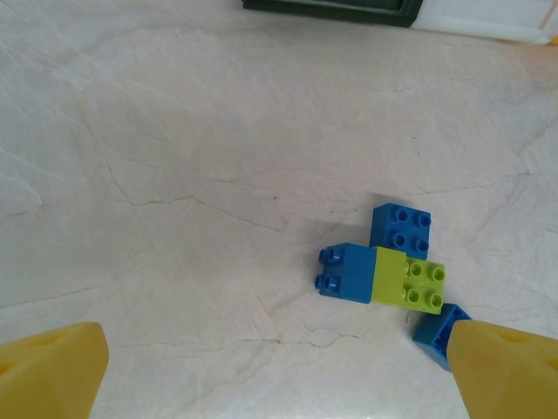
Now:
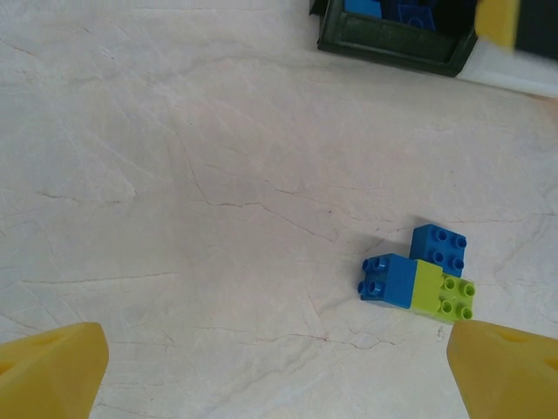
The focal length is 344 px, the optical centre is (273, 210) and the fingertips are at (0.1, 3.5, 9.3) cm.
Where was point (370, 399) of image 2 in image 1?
[334, 400]
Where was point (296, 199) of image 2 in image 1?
[234, 187]
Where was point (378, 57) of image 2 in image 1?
[320, 11]
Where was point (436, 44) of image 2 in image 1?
out of view
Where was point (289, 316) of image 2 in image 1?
[236, 321]
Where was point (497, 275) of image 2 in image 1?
[469, 248]
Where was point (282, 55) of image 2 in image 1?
[206, 19]
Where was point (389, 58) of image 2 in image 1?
[333, 12]
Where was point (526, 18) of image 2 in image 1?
out of view
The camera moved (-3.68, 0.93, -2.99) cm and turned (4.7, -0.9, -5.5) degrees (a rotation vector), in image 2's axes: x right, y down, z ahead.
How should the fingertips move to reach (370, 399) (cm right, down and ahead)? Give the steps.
Same point in image 1: (334, 400)
Lens distortion: small
Corrected for the turn = (334, 400) rotated by (-4.7, 0.9, 5.5) degrees = (322, 445)
Shift in x = 322 − 370 = -48 px
Pixels from centre = 322 − 273 = 49 px
Depth = (focal length × move right − pixels from centre × move ahead) ÷ shift = (344 × (-3.68) − 49 × (-2.99)) ÷ (-48) = (-1265.92 − (-146.51)) ÷ (-48) = -1119.41 ÷ (-48) = 23.3 cm
Right of the camera ≈ 6.7 cm
Down from the camera ≈ 13.0 cm
Offset = (right, down, depth) − fingertips = (6.7, 13.0, 23.3) − (0.1, 3.5, 9.3) = (6.6, 9.5, 14.0) cm
Between the fingers? no
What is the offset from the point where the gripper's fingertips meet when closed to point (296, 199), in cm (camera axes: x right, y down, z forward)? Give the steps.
Same point in image 1: (234, 187)
Lens distortion: small
Corrected for the turn = (234, 187) rotated by (-4.7, 0.9, 5.5) degrees = (241, 212)
Shift in x = 241 − 296 = -55 px
Pixels from centre = 241 − 273 = -32 px
Depth = (focal length × move right − pixels from centre × move ahead) ÷ shift = (344 × (-3.68) − (-32) × (-2.99)) ÷ (-55) = (-1265.92 − 95.68) ÷ (-55) = -1361.6 ÷ (-55) = 24.8 cm
Right of the camera = (x − centre x) × depth ÷ focal length = (296 − 273) × 24.8 ÷ 344 = 1.7 cm
Down from the camera = (y − centre y) × depth ÷ focal length = (199 − 210) × 24.8 ÷ 344 = -0.8 cm
Offset = (right, down, depth) − fingertips = (1.7, -0.8, 24.8) − (0.1, 3.5, 9.3) = (1.6, -4.3, 15.5) cm
Between the fingers? no
